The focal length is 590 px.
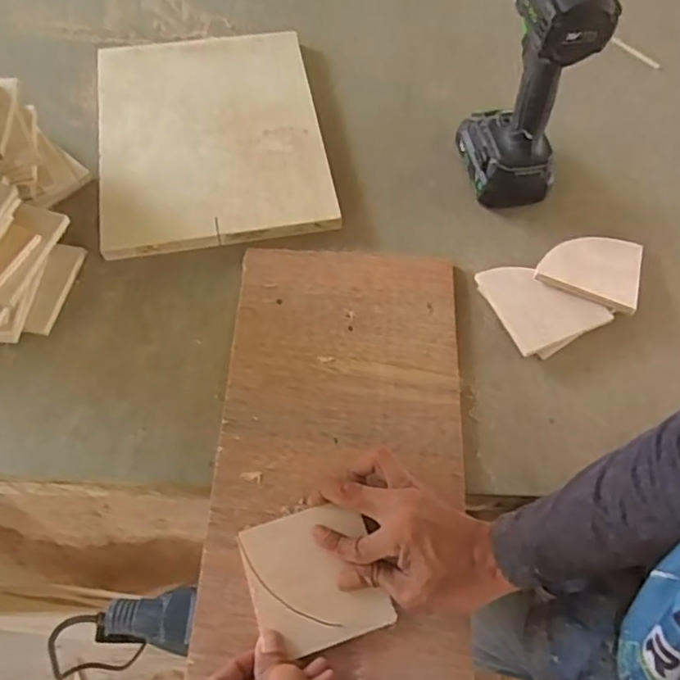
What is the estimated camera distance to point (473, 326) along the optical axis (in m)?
0.59

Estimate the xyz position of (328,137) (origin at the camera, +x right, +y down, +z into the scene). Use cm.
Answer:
(-1.3, -24.0, 70.2)

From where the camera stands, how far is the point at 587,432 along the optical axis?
0.54 meters

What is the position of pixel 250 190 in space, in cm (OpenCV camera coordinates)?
(-9.7, -16.2, 64.2)

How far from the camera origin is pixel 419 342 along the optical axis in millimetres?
569

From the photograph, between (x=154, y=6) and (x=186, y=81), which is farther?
(x=154, y=6)

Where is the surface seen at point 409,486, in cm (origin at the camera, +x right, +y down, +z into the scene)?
(5.4, 11.4, 46.2)

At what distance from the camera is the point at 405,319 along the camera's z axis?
1.905 ft

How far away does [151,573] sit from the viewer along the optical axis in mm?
1149

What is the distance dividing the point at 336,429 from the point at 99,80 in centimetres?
52.7

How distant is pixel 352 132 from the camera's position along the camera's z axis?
2.351 ft

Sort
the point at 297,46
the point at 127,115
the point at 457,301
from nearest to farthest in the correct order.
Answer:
the point at 457,301, the point at 127,115, the point at 297,46

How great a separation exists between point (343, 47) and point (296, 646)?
27.27 inches

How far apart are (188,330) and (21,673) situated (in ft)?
2.74

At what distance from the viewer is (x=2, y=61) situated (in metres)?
0.73

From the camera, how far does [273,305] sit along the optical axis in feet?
1.92

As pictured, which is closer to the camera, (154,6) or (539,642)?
(539,642)

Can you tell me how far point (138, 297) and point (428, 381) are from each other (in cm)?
29.6

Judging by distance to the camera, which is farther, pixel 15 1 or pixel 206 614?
pixel 15 1

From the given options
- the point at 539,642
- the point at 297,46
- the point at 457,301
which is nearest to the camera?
the point at 539,642

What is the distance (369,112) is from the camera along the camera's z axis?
0.73 m

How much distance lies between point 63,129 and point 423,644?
0.66m

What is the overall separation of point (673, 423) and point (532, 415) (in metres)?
0.17
